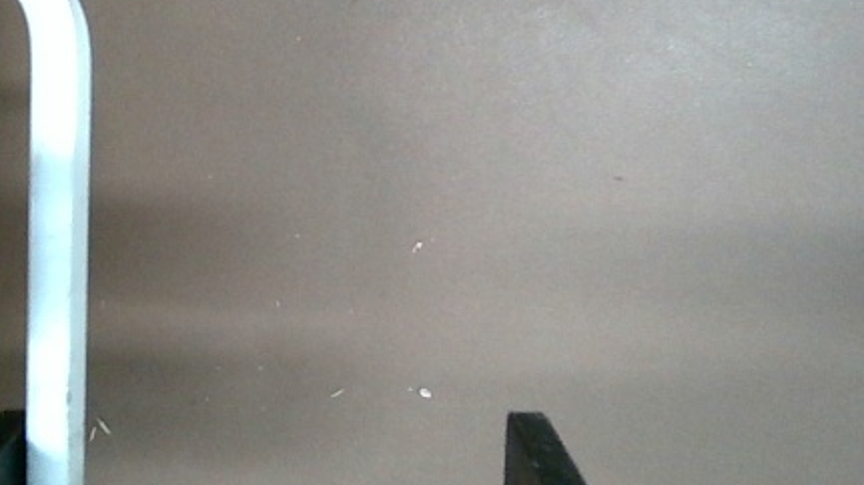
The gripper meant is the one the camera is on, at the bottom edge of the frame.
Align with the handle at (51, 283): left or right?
Left
